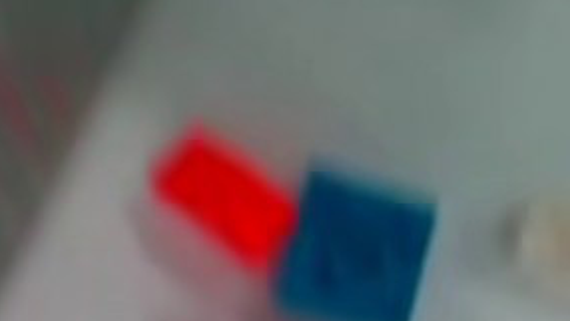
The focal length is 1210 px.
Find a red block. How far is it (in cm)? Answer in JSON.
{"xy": [222, 194], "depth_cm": 26.4}
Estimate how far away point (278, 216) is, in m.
0.27
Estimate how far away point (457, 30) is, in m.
0.30
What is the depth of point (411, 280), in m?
0.27
